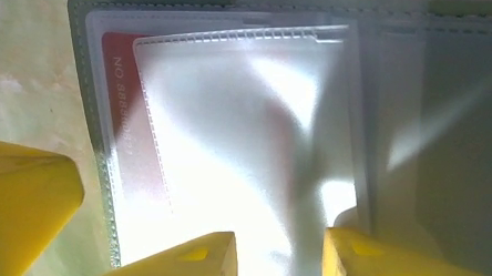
end effector centering move for the sleeved red credit card @ (133, 150) (inches; positive means right and down):
-1.6, -0.2
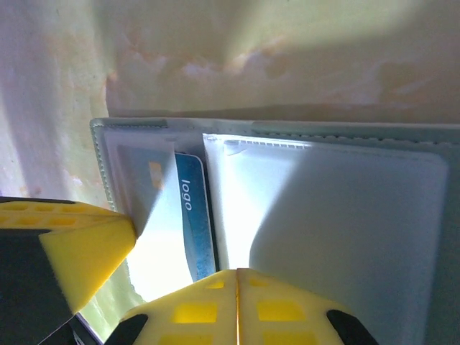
end effector centering move for the blue credit card @ (190, 170) (inches; use signs: + is right and down):
-0.6, -1.3
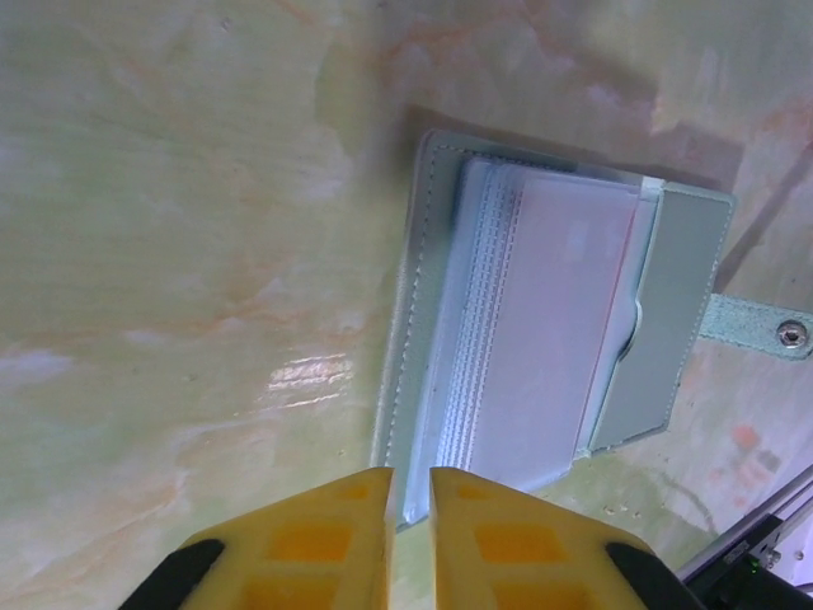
end effector centering move for the soft grey-blue booklet card holder @ (554, 276) (inches; positive means right and down):
1.4, -0.6
